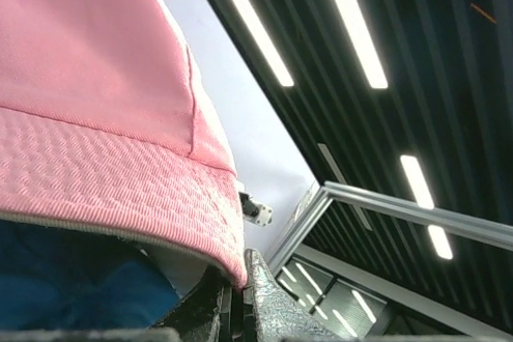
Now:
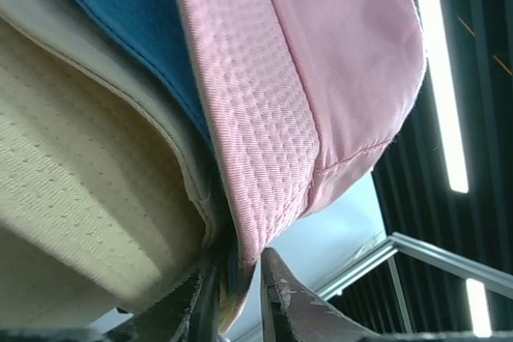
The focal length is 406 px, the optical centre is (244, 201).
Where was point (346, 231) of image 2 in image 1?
[279, 197]
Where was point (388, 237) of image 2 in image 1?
[321, 188]
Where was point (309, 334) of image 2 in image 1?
on the gripper
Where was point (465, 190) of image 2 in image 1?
[384, 85]
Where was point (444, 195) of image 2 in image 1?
[365, 93]
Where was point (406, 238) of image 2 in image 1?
[338, 186]
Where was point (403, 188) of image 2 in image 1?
[326, 94]
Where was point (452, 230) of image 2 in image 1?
[380, 124]
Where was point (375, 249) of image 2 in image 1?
[312, 203]
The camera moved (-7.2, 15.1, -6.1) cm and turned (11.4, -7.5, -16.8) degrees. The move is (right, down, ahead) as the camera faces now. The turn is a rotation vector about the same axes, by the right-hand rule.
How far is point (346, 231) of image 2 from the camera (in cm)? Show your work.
In image 1: (279, 197)
Lens distortion: small
Without the rotation = (279, 197) rotated by (-11.4, 7.5, 16.8) degrees = (322, 297)
Parallax in y = 297 − 231 = 66 px
Pixels from centre = 297 − 201 = 96 px
Depth = (focal length × move down − pixels from centre × move ahead) ÷ parallax = (406 × 15.1 − 96 × (-6.1)) ÷ 66 = (6130.6 − (-585.6)) ÷ 66 = 6716.2 ÷ 66 = 101.8 cm
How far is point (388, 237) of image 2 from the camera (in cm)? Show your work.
In image 1: (321, 188)
Lens distortion: small
Without the rotation = (321, 188) rotated by (-11.4, 7.5, 16.8) degrees = (368, 302)
Parallax in y = 302 − 237 = 65 px
Pixels from centre = 302 − 201 = 101 px
Depth = (focal length × move down − pixels from centre × move ahead) ÷ parallax = (406 × 15.1 − 101 × (-6.1)) ÷ 65 = (6130.6 − (-616.1)) ÷ 65 = 6746.7 ÷ 65 = 103.8 cm
